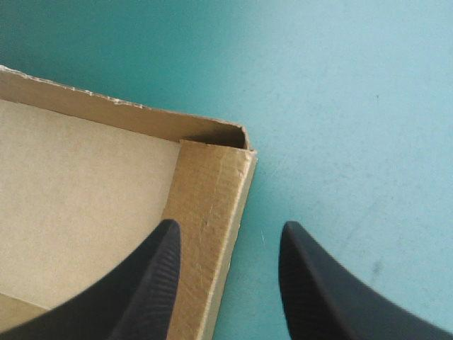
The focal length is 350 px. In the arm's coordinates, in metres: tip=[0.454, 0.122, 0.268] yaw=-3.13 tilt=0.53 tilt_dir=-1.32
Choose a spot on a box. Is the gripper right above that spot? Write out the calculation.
Box: at (96, 166)
Spot straight below the gripper: (254, 222)
Offset right in the image ≈ -0.144 m
Offset up in the image ≈ 0.047 m
Image right, in the arm's axes = (cos(yaw), sin(yaw)) = (cos(-3.13), sin(-3.13)) = (-1.000, -0.012)
Image up, in the arm's axes = (-sin(yaw), cos(yaw)) = (0.012, -1.000)
Move = offset right · image right + offset up · image up = -0.144 · (-1.000, -0.012) + 0.047 · (0.012, -1.000) = (0.145, -0.045) m
Target = tip + move = (0.454, 0.122) + (0.145, -0.045) = (0.599, 0.077) m
Length of the move = √(0.145² + (-0.045)²) = 0.152 m
Lined up (within 0.02 m)? 0.152 ≥ 0.02, so no
